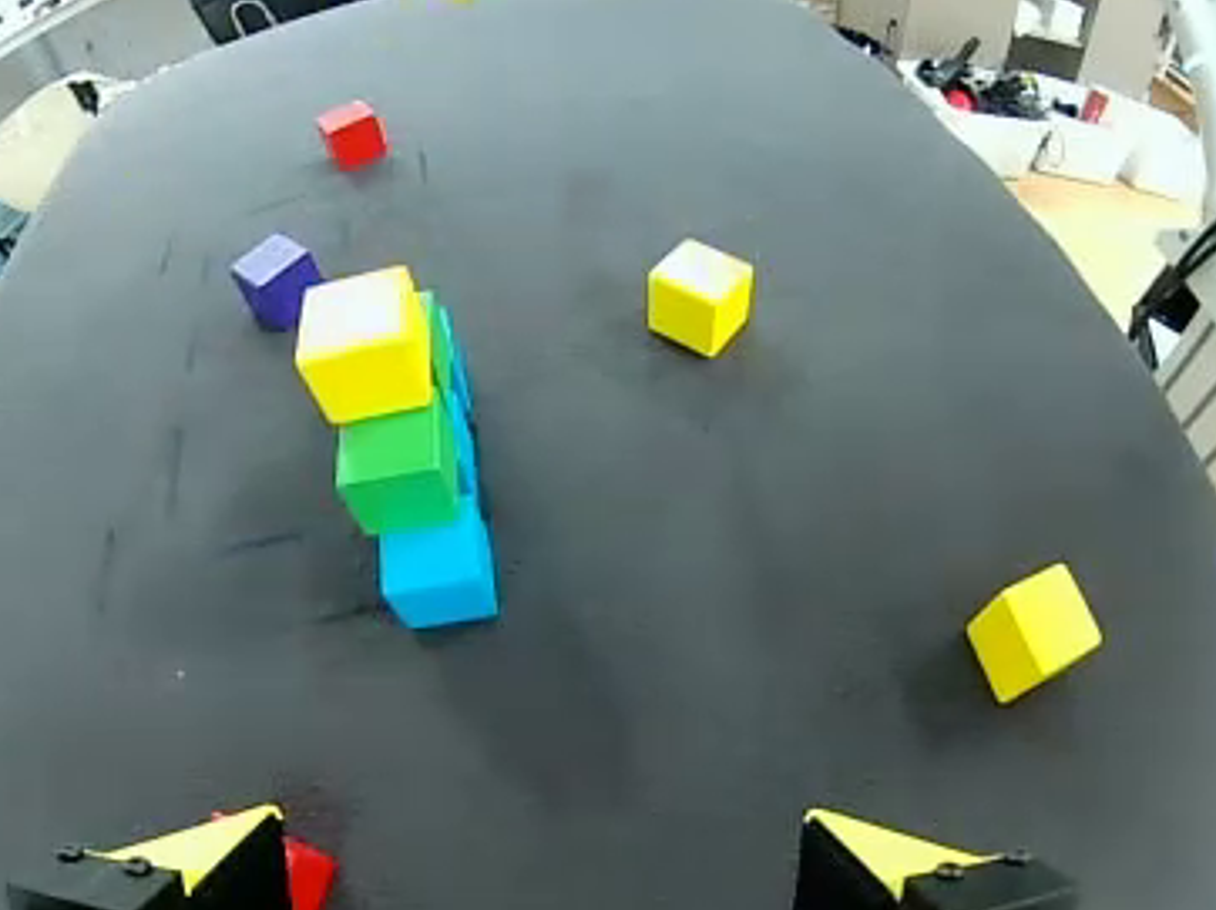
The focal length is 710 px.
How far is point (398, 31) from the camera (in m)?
0.475
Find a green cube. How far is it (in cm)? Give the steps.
Pixel: (398, 478)
Opposite edges: (339, 476), (455, 457)
Size in pixels = √((455 - 339)² + (476 - 457)²) = 118 px
True size ≈ 3.3 cm
Depth = focal length · true size / size in pixels = 710 · 3.3 / 118 = 19.9 cm
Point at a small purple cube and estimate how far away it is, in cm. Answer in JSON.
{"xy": [273, 277], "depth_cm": 28.0}
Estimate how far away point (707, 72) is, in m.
0.385
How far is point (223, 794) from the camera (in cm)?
21.1
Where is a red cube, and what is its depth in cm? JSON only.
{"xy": [354, 135], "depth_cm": 34.8}
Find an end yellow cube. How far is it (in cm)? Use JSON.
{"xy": [361, 327], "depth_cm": 17.3}
